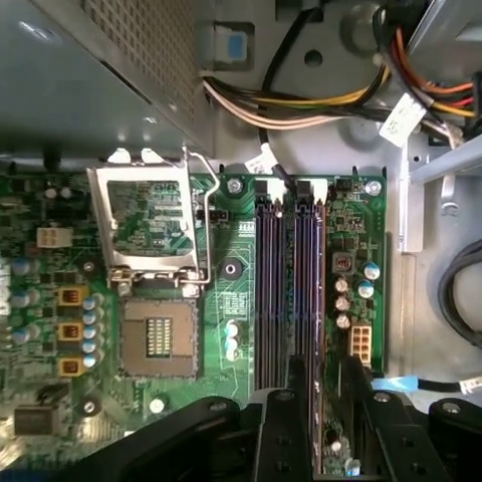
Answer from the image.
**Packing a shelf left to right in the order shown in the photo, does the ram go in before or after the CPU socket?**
after

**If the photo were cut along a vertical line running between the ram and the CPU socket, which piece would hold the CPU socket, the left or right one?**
left

